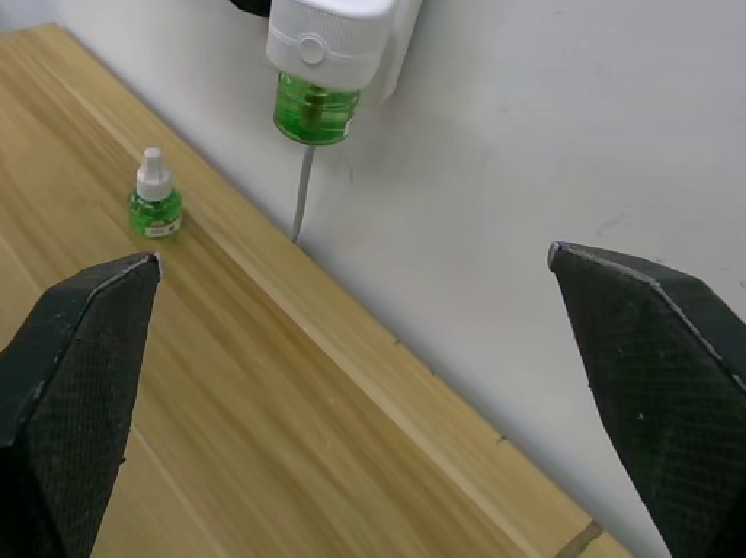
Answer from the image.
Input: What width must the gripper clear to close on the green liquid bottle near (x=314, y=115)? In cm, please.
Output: 4.1 centimeters
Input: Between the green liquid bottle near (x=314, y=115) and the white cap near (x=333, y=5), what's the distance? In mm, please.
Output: 62 millimeters
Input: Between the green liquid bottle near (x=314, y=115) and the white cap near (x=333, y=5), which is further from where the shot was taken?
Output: The green liquid bottle
